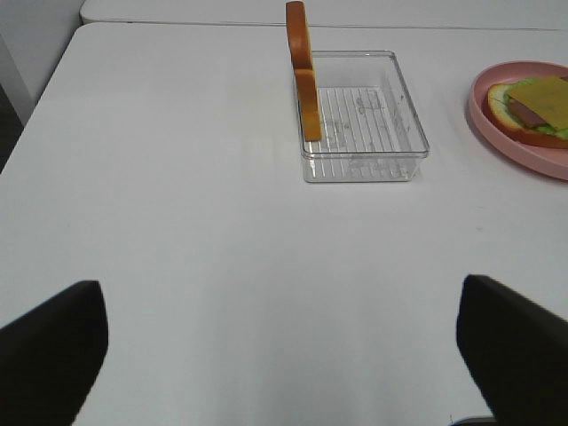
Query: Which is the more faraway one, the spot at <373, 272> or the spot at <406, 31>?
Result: the spot at <406, 31>
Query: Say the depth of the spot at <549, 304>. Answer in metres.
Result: 0.396 m
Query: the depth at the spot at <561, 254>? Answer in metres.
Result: 0.433 m
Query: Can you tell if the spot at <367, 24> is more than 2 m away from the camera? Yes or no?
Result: no
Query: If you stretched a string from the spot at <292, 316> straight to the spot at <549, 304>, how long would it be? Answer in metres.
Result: 0.232 m
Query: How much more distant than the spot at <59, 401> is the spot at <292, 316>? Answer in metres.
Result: 0.283 m
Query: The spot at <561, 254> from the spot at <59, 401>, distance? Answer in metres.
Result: 0.466 m
